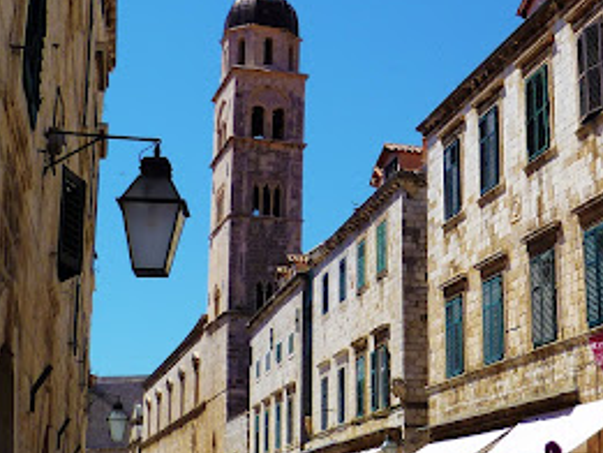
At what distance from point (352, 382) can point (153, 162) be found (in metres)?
26.1

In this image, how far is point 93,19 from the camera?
16665 millimetres

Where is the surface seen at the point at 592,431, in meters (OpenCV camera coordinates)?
(4.23, 2.98, 17.30)

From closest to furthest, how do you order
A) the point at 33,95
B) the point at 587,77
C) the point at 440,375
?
the point at 33,95 → the point at 587,77 → the point at 440,375

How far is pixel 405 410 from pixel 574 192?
9.77m

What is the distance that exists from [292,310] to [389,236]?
11.5m

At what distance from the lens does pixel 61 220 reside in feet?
36.7

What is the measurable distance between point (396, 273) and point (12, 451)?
23257mm

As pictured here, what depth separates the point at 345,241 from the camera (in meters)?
35.5

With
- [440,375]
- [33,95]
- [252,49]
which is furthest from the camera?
[252,49]

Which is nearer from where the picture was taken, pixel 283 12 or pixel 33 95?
pixel 33 95

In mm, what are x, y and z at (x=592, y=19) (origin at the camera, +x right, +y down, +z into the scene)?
(4991, -3558, 20331)

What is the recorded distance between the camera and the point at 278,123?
65.3m

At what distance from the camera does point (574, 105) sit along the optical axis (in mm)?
20773

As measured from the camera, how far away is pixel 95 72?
18770 millimetres

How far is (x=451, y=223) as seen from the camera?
84.1ft

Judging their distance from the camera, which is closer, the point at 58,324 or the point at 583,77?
the point at 58,324

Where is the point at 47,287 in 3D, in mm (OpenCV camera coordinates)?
(-2108, 510, 10470)

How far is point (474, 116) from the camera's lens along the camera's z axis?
25075mm

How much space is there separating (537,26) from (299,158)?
1662 inches

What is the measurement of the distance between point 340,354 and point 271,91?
32483 millimetres

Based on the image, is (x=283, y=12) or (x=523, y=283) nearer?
(x=523, y=283)

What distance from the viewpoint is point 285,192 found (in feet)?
207
